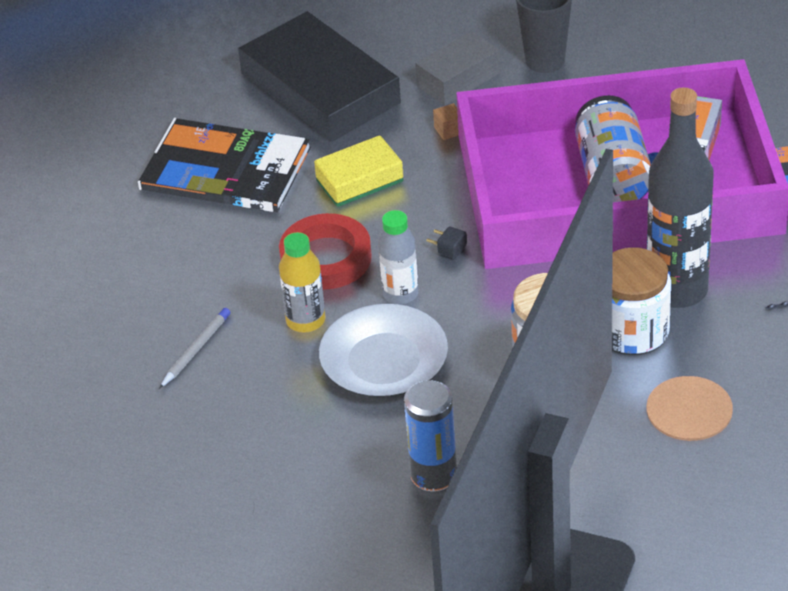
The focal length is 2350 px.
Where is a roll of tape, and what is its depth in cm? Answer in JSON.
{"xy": [340, 231], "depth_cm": 296.9}
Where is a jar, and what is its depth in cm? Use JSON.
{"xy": [618, 135], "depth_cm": 296.3}
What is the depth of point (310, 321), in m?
2.851
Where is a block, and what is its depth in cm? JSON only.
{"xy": [446, 121], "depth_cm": 308.8}
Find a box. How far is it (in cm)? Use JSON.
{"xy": [319, 75], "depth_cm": 314.8}
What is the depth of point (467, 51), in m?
3.174
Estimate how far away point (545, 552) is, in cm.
242.4
